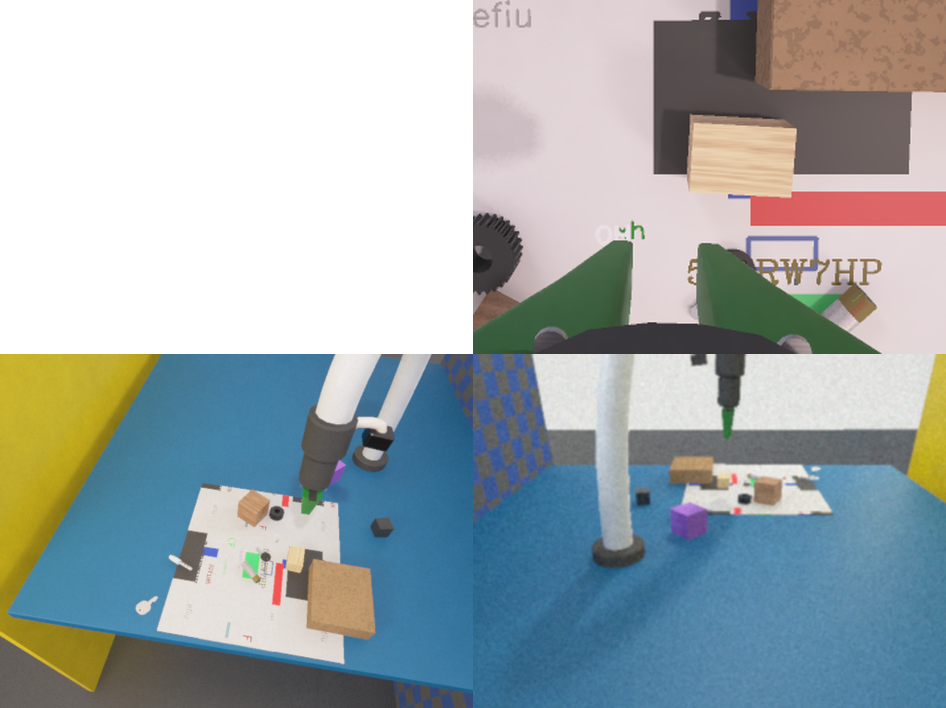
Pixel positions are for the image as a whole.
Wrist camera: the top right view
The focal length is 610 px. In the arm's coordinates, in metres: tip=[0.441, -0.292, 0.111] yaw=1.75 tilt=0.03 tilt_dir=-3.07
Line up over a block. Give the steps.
Block: pixel (740, 156)
Spot straight below the gripper: (662, 160)
Error right in the image: about 0.033 m
Error up in the image: about 0.008 m
Image right, in the arm's axes = (cos(yaw), sin(yaw)) = (cos(1.75), sin(1.75)) = (-0.178, 0.984)
Image up, in the arm's axes = (-sin(yaw), cos(yaw)) = (-0.984, -0.178)
Move = error right * image right + error up * image up = 0.033 * (-0.178, 0.984) + 0.008 * (-0.984, -0.178) = (-0.014, 0.031) m
Goal = tip + move = (0.441, -0.292) + (-0.014, 0.031) = (0.427, -0.261) m
Length of the move = sqrt((-0.014)^2 + 0.031^2) = 0.034 m
Lined up before the move (within 0.02 m)? 0.034 >= 0.02, so no
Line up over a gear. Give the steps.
Gear: pixel (475, 264)
Spot straight below the gripper: (662, 160)
Error right in the image: about -0.086 m
Error up in the image: about -0.049 m
Image right, in the arm's axes = (cos(yaw), sin(yaw)) = (cos(1.75), sin(1.75)) = (-0.178, 0.984)
Image up, in the arm's axes = (-sin(yaw), cos(yaw)) = (-0.984, -0.178)
Move = error right * image right + error up * image up = -0.086 * (-0.178, 0.984) + (-0.049) * (-0.984, -0.178) = (0.064, -0.076) m
Goal = tip + move = (0.441, -0.292) + (0.064, -0.076) = (0.505, -0.368) m
Length of the move = sqrt(0.064^2 + (-0.076)^2) = 0.099 m
Lined up before the move (within 0.02 m)? 0.099 >= 0.02, so no
